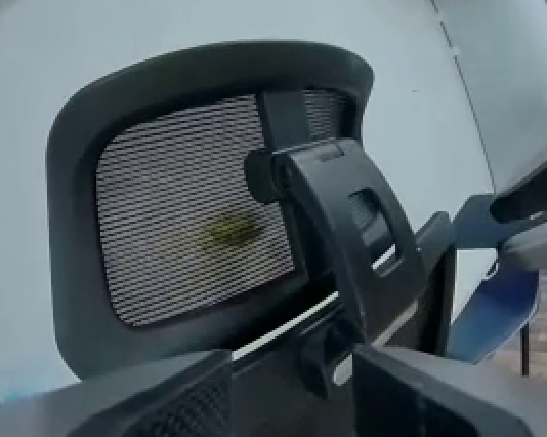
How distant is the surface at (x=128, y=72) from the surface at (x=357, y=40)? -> roughly 63.8 inches
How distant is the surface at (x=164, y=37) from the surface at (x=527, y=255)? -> roughly 42.3 inches
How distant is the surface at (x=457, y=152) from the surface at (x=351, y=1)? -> roughly 48.5 inches
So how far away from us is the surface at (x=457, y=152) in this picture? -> roughly 75.0 inches
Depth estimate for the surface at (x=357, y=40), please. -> roughly 55.7 inches
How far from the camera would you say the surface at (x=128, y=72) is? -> roughly 5.2 inches
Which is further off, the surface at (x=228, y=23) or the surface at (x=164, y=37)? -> the surface at (x=228, y=23)
